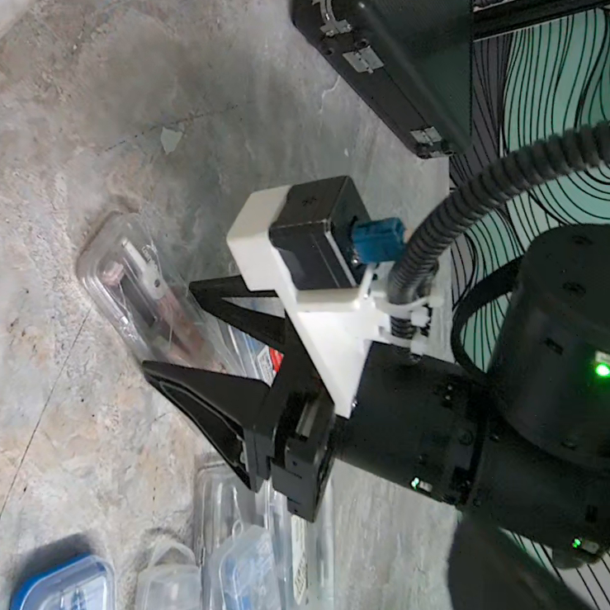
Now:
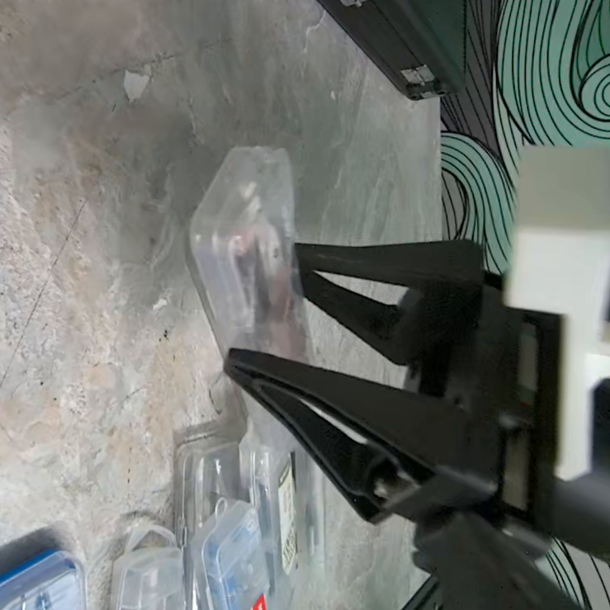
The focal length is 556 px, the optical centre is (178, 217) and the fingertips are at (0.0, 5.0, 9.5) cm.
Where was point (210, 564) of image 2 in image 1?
[227, 581]
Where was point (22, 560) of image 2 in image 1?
[60, 560]
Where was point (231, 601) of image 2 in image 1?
out of view
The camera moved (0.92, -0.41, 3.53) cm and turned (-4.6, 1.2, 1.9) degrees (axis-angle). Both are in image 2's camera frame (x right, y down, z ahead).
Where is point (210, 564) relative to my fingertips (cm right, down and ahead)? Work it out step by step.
Match in image 1: (227, 581)
Lens distortion: small
Corrected for the turn = (227, 581) rotated by (4.6, -1.2, -1.9) degrees = (224, 518)
Shift in y = 518 - 564 = -46 px
Pixels from centre = 518 - 217 = 301 px
Depth = (focal length * move down - pixels from centre * move ahead) / shift = (556 * (-0.41) - 301 * 3.53) / (-46) = (-227.96 - 1062.53) / (-46) = -1290.49 / (-46) = 28.1 cm
Right of the camera ~ 1.6 cm
Down from the camera ~ 16.4 cm
Offset = (right, down, depth) - fingertips = (1.6, 16.4, 28.1) - (0.0, 5.0, 9.5) = (1.6, 11.4, 18.6) cm
Would the fingertips close on that exact spot? no
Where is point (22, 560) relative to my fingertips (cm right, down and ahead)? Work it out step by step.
Match in image 1: (60, 560)
Lens distortion: small
Corrected for the turn = (60, 560) rotated by (4.6, -1.2, -1.9) degrees = (64, 506)
Shift in y = 506 - 560 = -54 px
Pixels from centre = 506 - 217 = 289 px
Depth = (focal length * move down - pixels from centre * move ahead) / shift = (556 * (-0.41) - 289 * 3.53) / (-54) = (-227.96 - 1020.17) / (-54) = -1248.13 / (-54) = 23.1 cm
Right of the camera ~ -6.5 cm
Down from the camera ~ 13.3 cm
Offset = (right, down, depth) - fingertips = (-6.5, 13.3, 23.1) - (0.0, 5.0, 9.5) = (-6.5, 8.3, 13.6) cm
Would the fingertips close on that exact spot? no
